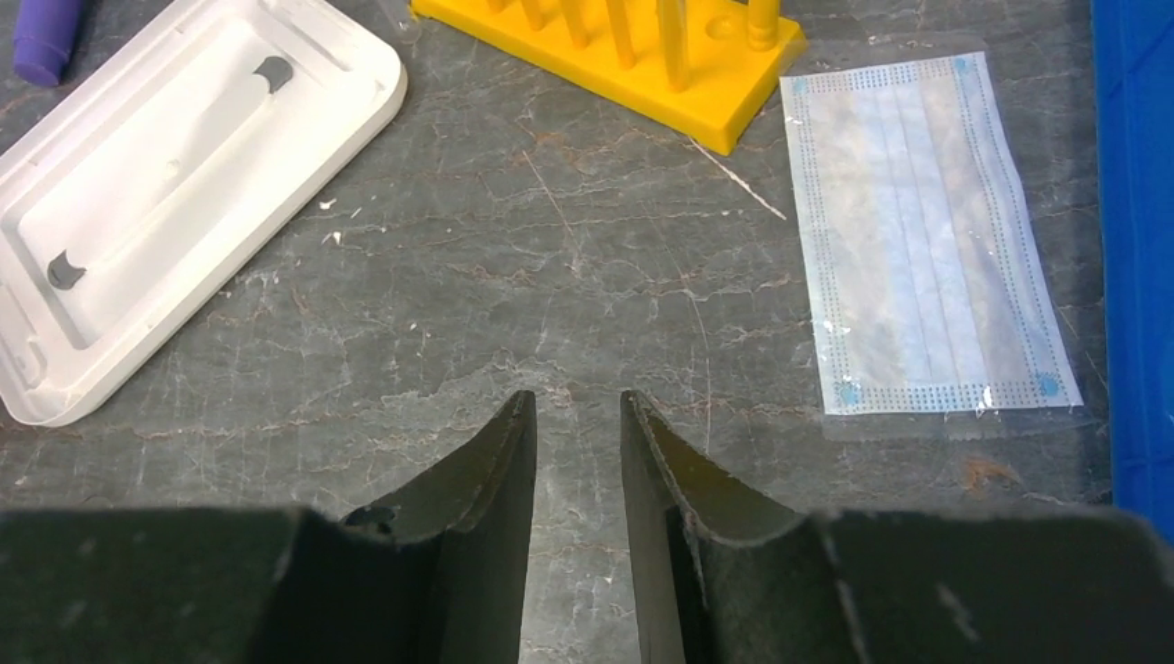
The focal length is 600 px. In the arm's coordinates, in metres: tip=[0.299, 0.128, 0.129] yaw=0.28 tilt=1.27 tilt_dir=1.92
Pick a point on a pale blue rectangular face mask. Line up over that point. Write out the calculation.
Pale blue rectangular face mask: pixel (939, 342)
Spot straight below the gripper: (641, 472)
Offset right in the picture ≈ 0.126 m
Offset up in the picture ≈ 0.048 m
Picture right, in the arm's axes = (cos(yaw), sin(yaw)) = (cos(0.28), sin(0.28)) = (0.961, 0.276)
Picture up, in the arm's axes = (-sin(yaw), cos(yaw)) = (-0.276, 0.961)
Move = offset right × picture right + offset up × picture up = 0.126 × (0.961, 0.276) + 0.048 × (-0.276, 0.961) = (0.108, 0.081) m
New position = tip + move = (0.299, 0.128) + (0.108, 0.081) = (0.407, 0.209) m
Length of the move = √(0.108² + 0.081²) = 0.135 m
Already lined up (within 0.02 m)? 0.135 ≥ 0.02, so no
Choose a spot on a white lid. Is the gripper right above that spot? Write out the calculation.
White lid: pixel (193, 144)
Spot straight below the gripper: (641, 472)
Offset right in the picture ≈ -0.286 m
Offset up in the picture ≈ 0.218 m
Picture right, in the arm's axes = (cos(yaw), sin(yaw)) = (cos(0.28), sin(0.28)) = (0.961, 0.276)
Picture up, in the arm's axes = (-sin(yaw), cos(yaw)) = (-0.276, 0.961)
Move = offset right × picture right + offset up × picture up = -0.286 × (0.961, 0.276) + 0.218 × (-0.276, 0.961) = (-0.335, 0.131) m
New position = tip + move = (0.299, 0.128) + (-0.335, 0.131) = (-0.036, 0.259) m
Length of the move = √((-0.335)² + 0.131²) = 0.360 m
Lined up (within 0.02 m)? 0.360 ≥ 0.02, so no
